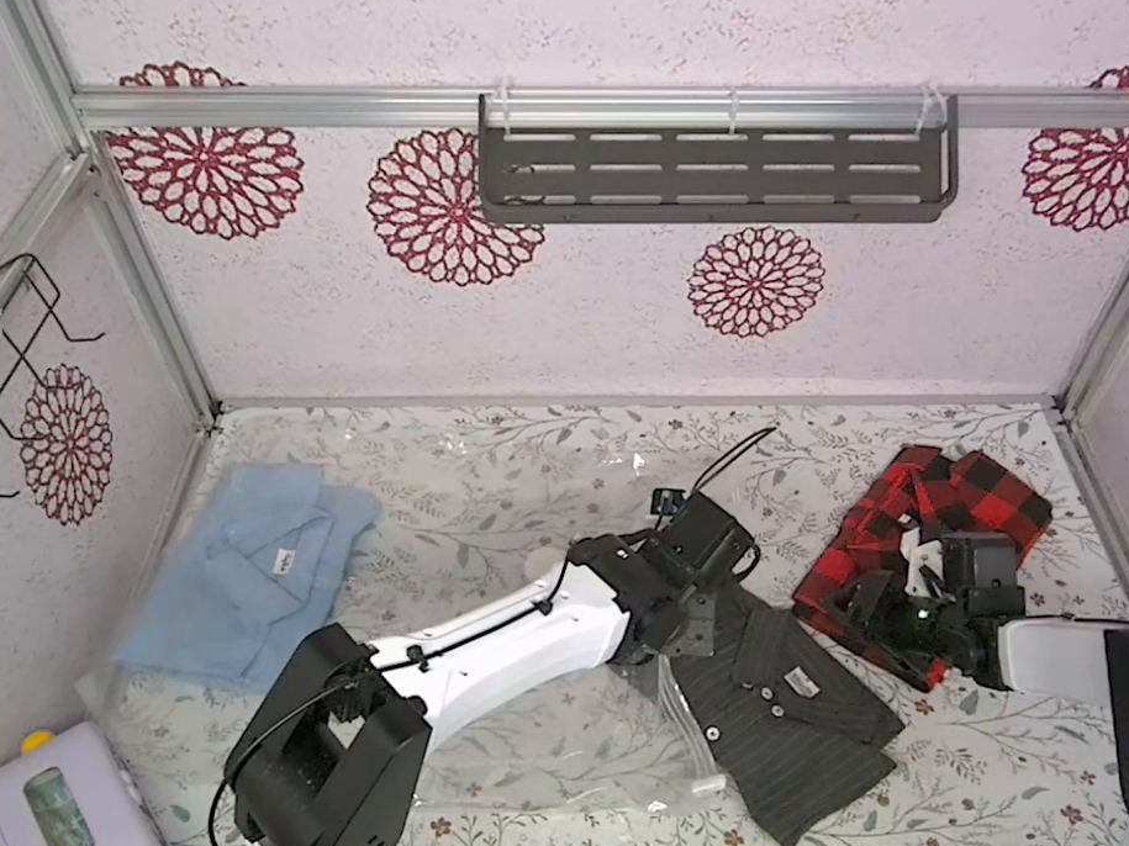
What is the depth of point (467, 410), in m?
1.23
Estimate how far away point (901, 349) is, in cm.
122.8
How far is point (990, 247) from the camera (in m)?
1.11
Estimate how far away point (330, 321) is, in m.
1.17
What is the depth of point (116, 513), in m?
1.06
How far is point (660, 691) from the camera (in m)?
0.87
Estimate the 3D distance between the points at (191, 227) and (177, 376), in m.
0.22
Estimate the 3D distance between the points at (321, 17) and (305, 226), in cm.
24.4
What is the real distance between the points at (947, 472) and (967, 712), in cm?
29.8
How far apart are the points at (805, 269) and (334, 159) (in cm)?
56.5
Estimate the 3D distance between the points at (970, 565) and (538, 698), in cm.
45.1
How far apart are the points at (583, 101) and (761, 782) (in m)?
0.69
